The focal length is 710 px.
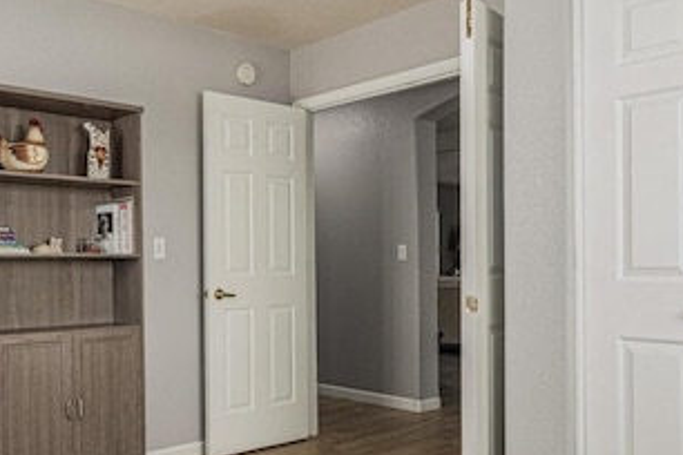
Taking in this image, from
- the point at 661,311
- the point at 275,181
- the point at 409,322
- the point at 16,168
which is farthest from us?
the point at 409,322

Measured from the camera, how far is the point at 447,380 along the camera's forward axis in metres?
6.98

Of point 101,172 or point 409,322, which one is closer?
point 101,172

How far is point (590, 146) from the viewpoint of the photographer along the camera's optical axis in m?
2.67

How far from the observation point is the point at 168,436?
3.89 metres

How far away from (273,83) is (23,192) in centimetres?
191

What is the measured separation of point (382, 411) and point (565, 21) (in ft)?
11.6

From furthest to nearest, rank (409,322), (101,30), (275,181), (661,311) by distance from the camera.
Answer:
(409,322) → (275,181) → (101,30) → (661,311)

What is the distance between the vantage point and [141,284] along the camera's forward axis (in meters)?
3.42

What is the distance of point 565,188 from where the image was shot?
2.68 metres

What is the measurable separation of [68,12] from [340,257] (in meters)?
3.13

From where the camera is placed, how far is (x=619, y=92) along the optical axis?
262 cm

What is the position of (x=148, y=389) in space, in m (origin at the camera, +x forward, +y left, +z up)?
(3.80, 1.07, -0.90)

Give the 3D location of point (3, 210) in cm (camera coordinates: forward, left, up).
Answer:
(324, 164, 8)

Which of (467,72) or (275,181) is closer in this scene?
(467,72)

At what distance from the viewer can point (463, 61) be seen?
285cm

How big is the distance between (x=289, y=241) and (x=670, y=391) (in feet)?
8.15

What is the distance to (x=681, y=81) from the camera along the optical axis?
2491 millimetres

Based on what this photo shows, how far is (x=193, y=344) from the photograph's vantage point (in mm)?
4062

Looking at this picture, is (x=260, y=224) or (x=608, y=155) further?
(x=260, y=224)

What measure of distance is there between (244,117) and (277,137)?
29 centimetres

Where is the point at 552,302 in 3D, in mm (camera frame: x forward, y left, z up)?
(2704, -726, -271)

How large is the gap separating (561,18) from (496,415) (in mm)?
1532
